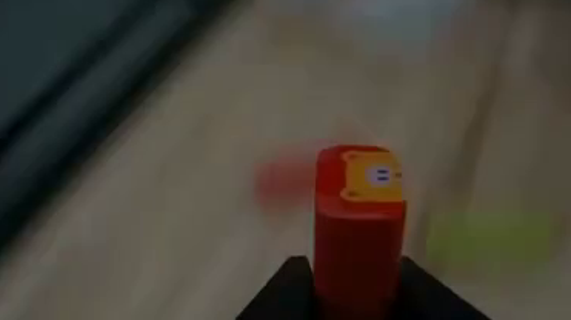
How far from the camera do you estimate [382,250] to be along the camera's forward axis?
8.1 centimetres

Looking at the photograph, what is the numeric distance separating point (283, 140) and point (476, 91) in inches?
6.30

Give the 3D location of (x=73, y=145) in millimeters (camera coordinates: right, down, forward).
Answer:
(-160, -10, 385)

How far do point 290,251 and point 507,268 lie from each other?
0.460 ft

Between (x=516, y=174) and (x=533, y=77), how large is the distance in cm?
10.1

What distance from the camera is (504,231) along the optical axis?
32.2 cm

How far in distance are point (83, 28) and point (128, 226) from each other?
172.4cm

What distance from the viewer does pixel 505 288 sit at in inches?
11.77

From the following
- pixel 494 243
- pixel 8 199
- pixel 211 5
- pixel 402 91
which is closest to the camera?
pixel 494 243

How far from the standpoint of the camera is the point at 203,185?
36.9 centimetres

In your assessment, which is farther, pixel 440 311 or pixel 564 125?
pixel 564 125

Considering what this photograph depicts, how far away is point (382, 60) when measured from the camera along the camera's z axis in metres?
0.43

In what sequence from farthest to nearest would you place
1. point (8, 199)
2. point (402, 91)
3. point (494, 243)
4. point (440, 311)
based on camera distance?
point (402, 91) > point (8, 199) > point (494, 243) > point (440, 311)

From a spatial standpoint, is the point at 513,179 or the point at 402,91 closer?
the point at 513,179

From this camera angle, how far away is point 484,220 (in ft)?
1.08

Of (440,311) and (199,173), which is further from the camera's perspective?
(199,173)

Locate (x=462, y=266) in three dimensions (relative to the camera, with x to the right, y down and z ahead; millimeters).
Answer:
(114, 69, 310)

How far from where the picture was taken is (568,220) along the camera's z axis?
322 mm

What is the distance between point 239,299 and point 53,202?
0.16m

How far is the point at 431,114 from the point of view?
1.276 feet

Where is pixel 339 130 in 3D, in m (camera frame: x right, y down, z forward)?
(0.042, -0.023, 0.389)

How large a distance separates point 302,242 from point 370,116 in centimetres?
12.2

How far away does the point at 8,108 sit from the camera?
166.9 centimetres
